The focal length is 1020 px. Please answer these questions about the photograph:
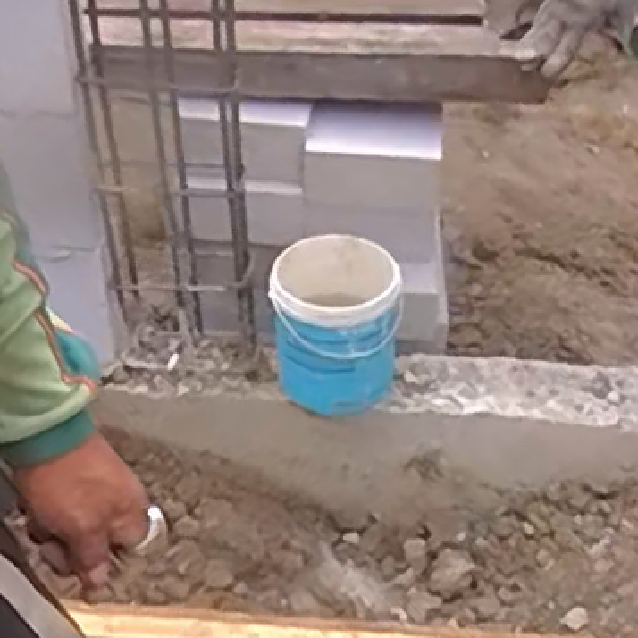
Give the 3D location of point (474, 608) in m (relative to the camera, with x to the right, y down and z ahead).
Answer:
(0.219, 0.406, 1.430)

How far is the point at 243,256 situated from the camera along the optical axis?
4.682 ft

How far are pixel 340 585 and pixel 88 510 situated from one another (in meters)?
0.923

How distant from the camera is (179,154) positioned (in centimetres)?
136.9

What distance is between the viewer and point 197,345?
4.852ft

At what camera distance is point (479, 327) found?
1950 millimetres

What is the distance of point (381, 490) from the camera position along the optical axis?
5.100 ft

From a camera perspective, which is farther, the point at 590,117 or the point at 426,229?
the point at 590,117

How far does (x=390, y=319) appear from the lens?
4.474 ft

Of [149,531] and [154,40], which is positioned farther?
[154,40]

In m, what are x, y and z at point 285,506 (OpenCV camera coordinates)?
(-0.050, 0.281, 1.530)

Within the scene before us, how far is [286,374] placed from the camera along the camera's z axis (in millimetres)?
1440

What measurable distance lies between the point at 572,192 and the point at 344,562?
4.403 feet

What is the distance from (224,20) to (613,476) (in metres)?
0.837

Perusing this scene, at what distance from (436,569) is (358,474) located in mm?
178

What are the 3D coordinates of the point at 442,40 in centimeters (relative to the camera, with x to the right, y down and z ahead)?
(17.1, -38.4, 140.5)

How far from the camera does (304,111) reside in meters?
1.456

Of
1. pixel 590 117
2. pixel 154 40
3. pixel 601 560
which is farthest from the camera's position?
pixel 590 117

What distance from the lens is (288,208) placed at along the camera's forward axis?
150.9 centimetres

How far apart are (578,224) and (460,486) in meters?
1.033

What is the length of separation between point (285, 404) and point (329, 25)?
1.788 ft

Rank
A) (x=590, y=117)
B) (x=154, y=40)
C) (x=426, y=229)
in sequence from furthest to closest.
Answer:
(x=590, y=117) > (x=426, y=229) > (x=154, y=40)
